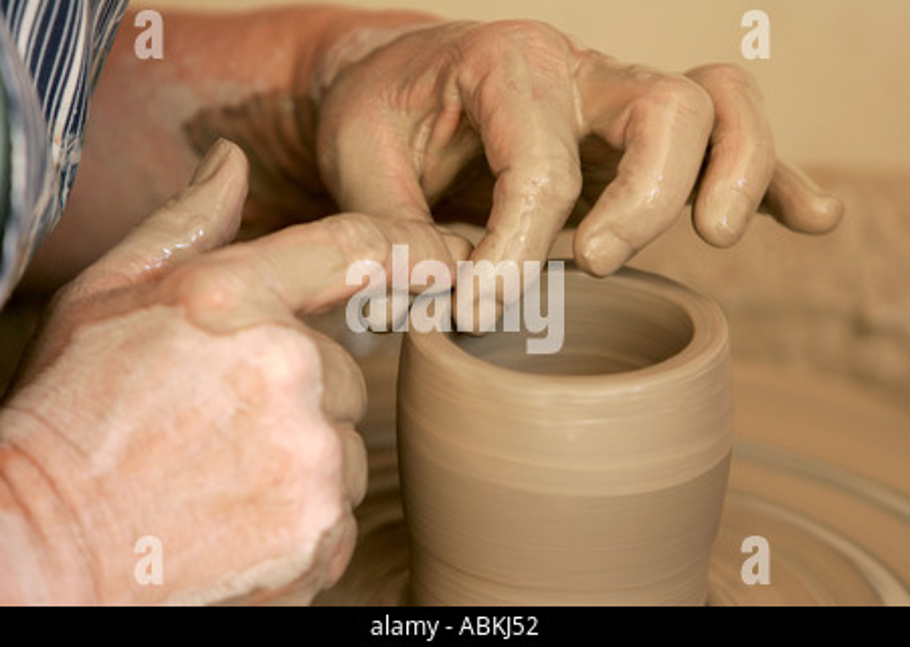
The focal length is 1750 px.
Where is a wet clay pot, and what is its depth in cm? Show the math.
Location: (569, 453)
Opposite edges: (411, 559), (726, 344)
Size in pixels = √((726 - 411)² + (559 - 344)²) = 381 px
True size ≈ 10.8 cm
Distance from the camera = focal length × true size / size in pixels = 1750 × 10.8 / 381 = 49.6 cm
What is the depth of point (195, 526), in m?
0.464
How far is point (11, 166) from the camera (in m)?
0.439
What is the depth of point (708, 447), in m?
0.501
